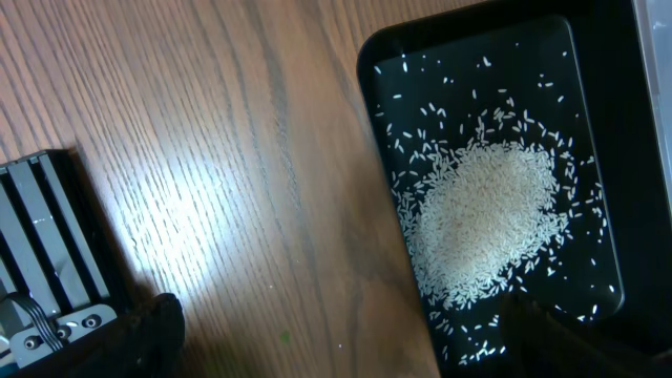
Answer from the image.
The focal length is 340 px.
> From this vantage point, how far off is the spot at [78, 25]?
8.9 in
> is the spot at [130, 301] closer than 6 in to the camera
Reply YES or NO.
NO
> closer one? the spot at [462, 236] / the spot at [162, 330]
The spot at [162, 330]
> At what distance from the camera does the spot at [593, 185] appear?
10.5 in
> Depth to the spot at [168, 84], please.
9.2 in
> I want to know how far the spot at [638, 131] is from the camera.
9.2 in
